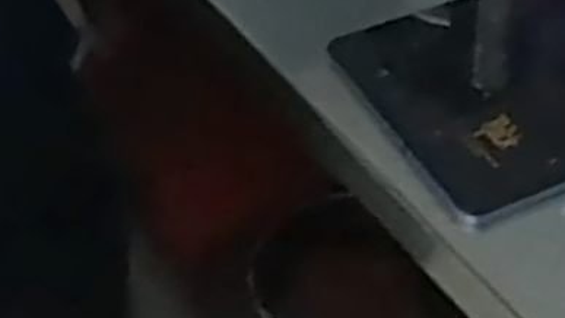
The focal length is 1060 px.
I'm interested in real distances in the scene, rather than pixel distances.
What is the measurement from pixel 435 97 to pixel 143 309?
2.403ft

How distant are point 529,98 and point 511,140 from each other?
3.6cm

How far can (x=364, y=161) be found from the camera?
57.0cm

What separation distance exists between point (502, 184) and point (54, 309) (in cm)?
78.8

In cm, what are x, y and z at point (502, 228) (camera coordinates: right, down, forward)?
(11.0, 3.5, 52.9)

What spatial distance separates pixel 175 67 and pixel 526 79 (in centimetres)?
50.0

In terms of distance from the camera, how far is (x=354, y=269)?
1.165 m

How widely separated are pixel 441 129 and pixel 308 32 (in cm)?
34.2

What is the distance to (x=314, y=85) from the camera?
0.604 meters

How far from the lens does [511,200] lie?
0.530 meters

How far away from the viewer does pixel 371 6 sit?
838 mm

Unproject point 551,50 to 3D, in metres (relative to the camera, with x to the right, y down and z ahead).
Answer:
(0.156, -0.063, 0.614)

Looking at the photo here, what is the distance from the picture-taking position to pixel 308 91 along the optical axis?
0.601 meters

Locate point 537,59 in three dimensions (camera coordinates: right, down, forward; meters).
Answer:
(0.147, -0.058, 0.609)

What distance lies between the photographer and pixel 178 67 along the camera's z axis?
103.3 centimetres

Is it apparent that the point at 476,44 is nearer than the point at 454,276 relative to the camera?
No

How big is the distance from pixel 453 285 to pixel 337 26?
0.374 meters

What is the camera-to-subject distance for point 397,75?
0.606 metres

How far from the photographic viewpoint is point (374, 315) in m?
1.173
